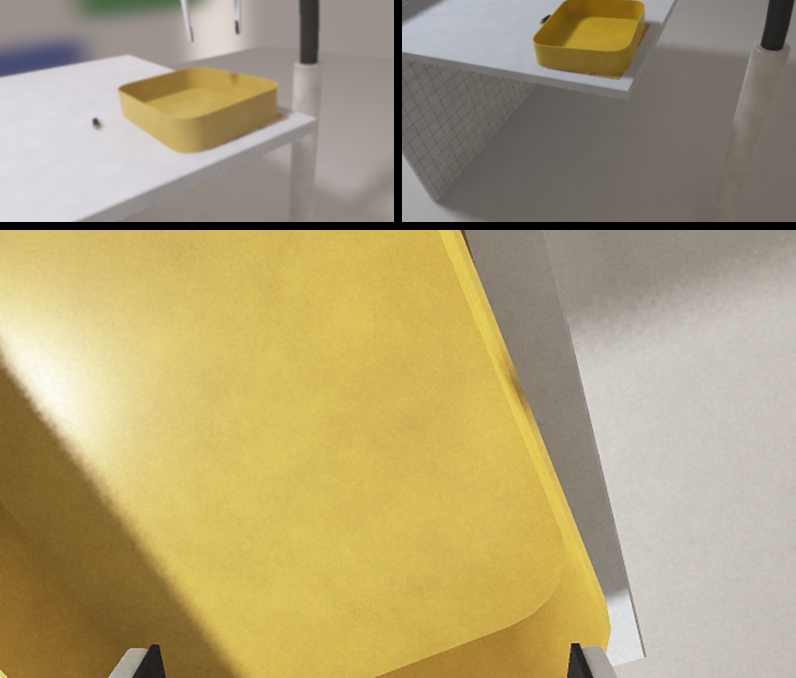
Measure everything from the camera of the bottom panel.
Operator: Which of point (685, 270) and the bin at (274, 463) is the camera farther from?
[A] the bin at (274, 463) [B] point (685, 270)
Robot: [B]
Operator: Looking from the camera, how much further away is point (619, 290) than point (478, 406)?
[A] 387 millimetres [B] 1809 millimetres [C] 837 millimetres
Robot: [C]
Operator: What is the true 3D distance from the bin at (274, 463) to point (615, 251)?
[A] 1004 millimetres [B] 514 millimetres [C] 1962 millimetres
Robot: [A]
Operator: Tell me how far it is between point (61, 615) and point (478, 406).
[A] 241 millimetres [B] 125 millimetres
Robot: [A]
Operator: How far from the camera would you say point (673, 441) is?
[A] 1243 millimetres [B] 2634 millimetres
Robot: [A]
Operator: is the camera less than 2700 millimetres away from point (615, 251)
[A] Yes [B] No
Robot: [A]
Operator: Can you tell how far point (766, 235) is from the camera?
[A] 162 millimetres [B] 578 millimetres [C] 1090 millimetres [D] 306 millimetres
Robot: [C]
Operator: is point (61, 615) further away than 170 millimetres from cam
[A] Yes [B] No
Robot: [A]
